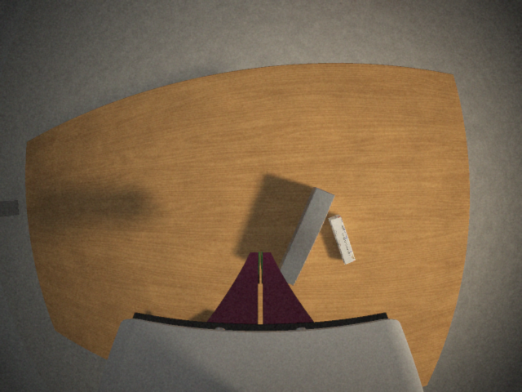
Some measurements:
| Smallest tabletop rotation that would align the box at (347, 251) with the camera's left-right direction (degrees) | 68 |
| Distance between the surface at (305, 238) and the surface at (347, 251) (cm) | 6 |
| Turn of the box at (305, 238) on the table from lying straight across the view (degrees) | 68 |
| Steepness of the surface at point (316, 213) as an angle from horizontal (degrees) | 0 |
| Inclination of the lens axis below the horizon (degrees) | 80 |
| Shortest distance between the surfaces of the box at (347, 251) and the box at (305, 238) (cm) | 1 |
